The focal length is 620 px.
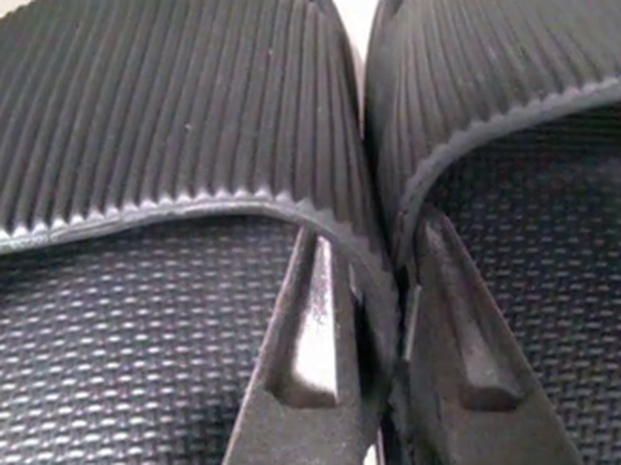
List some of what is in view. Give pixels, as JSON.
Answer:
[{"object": "slippers", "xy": [107, 158]}]

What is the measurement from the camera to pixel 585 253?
0.14 m

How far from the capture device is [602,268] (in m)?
0.14

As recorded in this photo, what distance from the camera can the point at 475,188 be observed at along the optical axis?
0.15 metres

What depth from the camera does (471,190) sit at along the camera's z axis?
14.8 cm

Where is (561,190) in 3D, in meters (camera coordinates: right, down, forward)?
(0.061, -0.010, 0.149)

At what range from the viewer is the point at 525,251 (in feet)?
0.47

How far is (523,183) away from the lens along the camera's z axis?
150 mm

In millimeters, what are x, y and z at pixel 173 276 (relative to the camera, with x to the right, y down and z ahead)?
(-28, 9, 130)

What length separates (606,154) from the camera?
0.15 metres

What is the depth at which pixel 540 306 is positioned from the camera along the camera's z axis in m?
0.14
